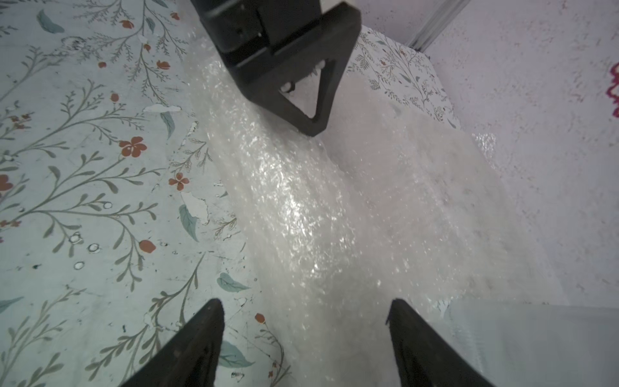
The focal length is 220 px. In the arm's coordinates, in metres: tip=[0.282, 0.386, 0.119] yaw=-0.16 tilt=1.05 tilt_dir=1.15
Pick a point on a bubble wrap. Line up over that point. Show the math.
Bubble wrap: pixel (413, 180)
Going straight down, the gripper lands at: (256, 318)
Error right in the image: about 0.219 m
Error up in the image: about 0.177 m
Image right, in the arm's axes = (cos(yaw), sin(yaw)) = (cos(-0.16), sin(-0.16)) = (0.987, -0.159)
Image up, in the arm's axes = (-sin(yaw), cos(yaw)) = (0.159, 0.987)
Move = error right * image right + error up * image up = 0.219 * (0.987, -0.159) + 0.177 * (0.159, 0.987) = (0.244, 0.140) m
New position = tip + move = (0.282, 0.386) + (0.244, 0.140) = (0.526, 0.526) m
Distance to move = sqrt(0.244^2 + 0.140^2) = 0.281 m
Lined up before the move (within 0.02 m)? 0.281 >= 0.02, so no
